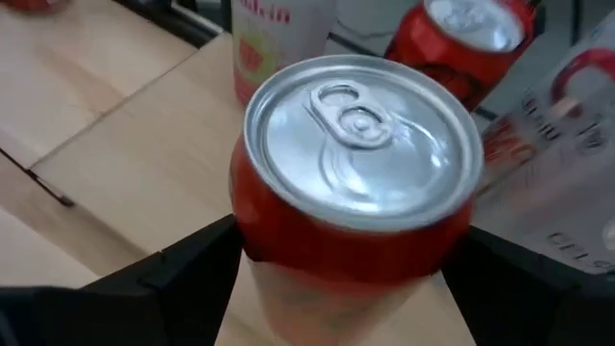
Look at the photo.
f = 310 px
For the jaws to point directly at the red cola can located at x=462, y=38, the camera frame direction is up.
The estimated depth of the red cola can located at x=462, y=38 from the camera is 6 inches.
